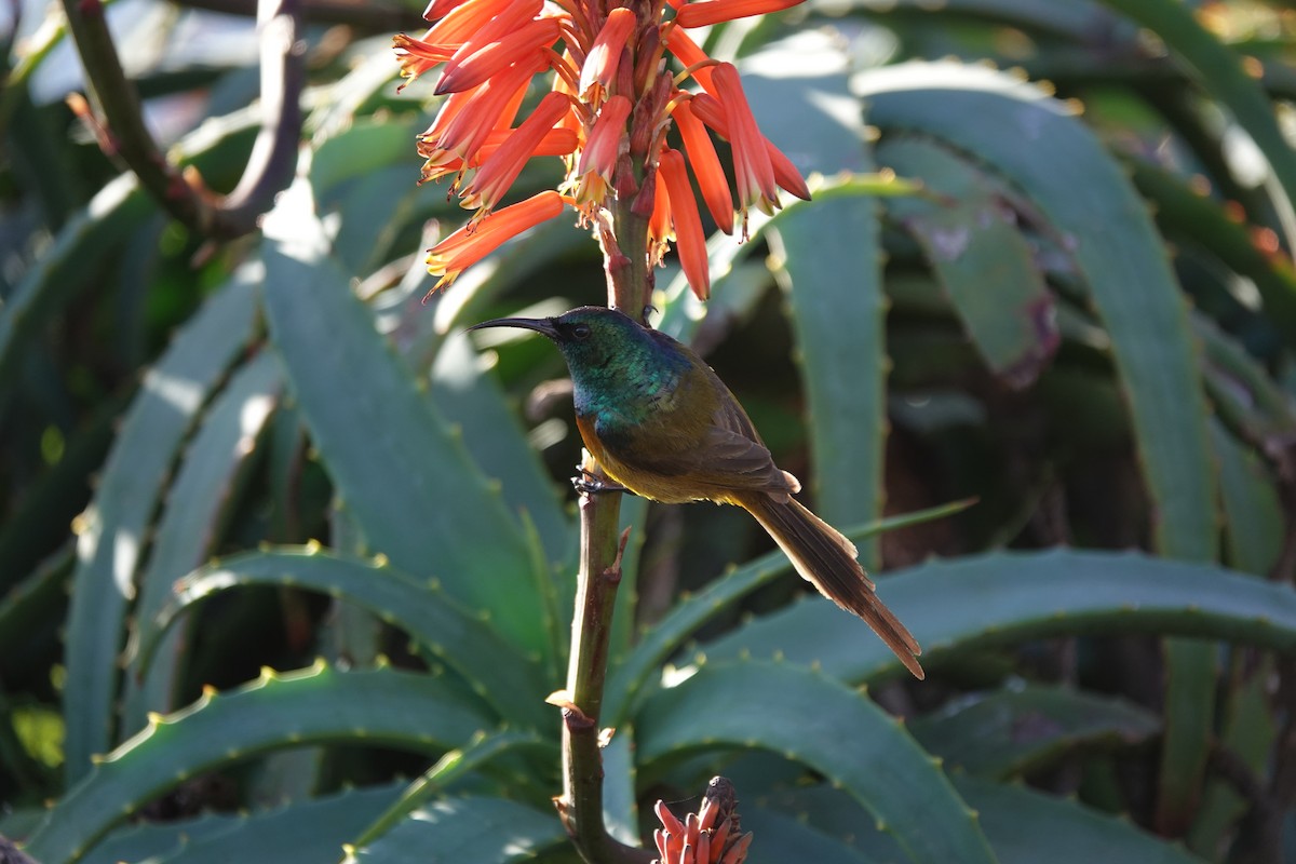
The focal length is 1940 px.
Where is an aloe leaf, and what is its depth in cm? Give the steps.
Location: (1120, 305)
Endpoints: (1003, 78), (1191, 804)
Apparent span = √((1191 − 1003)² + (804 − 78)²) = 750 px
True span ≈ 26.3 cm
Distance = focal length × true span ÷ apparent span = 1940 × 26.3 ÷ 750 = 68.0 cm
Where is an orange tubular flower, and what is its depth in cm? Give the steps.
Location: (745, 145)
Endpoints: (724, 64), (764, 212)
Apparent span = √((764 − 724)² + (212 − 64)²) = 153 px
True span ≈ 3.4 cm
Distance = focal length × true span ÷ apparent span = 1940 × 3.4 ÷ 153 = 43.1 cm
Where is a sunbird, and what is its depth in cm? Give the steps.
Location: (699, 449)
Endpoints: (504, 318), (920, 648)
Apparent span = √((920 − 504)² + (648 − 318)²) = 531 px
True span ≈ 12.2 cm
Distance = focal length × true span ÷ apparent span = 1940 × 12.2 ÷ 531 = 44.6 cm
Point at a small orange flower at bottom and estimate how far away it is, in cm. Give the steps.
Location: (488, 234)
Endpoints: (428, 271), (558, 194)
Apparent span = √((558 − 428)² + (271 − 194)²) = 151 px
True span ≈ 3.4 cm
Distance = focal length × true span ÷ apparent span = 1940 × 3.4 ÷ 151 = 43.7 cm
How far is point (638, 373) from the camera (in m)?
0.45
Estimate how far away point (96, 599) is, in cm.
67.5
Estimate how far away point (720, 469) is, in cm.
44.4
